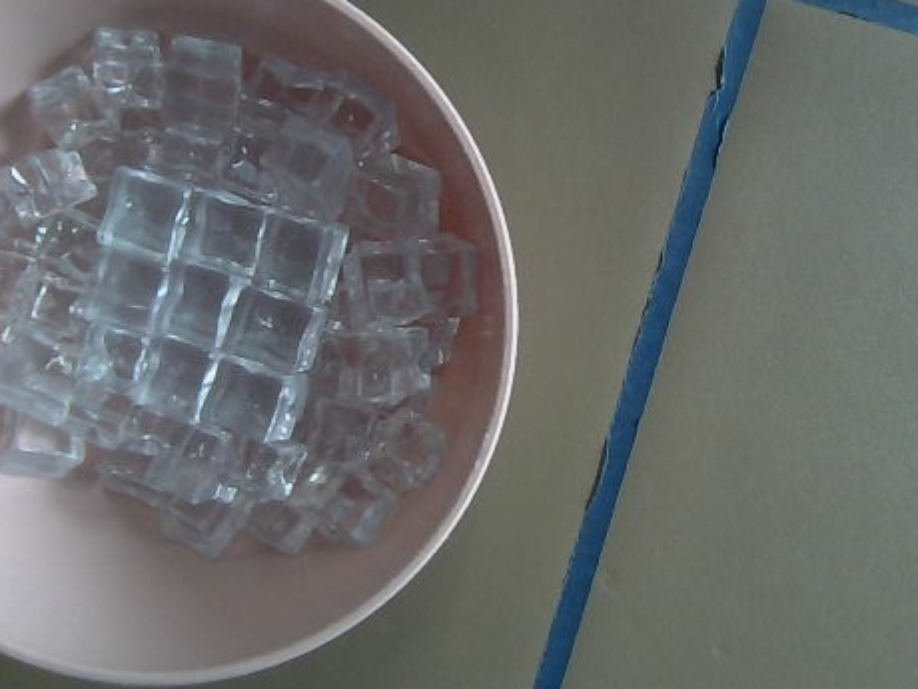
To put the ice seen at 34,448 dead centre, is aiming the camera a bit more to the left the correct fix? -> yes
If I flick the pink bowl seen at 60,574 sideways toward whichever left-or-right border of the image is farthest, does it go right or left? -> right
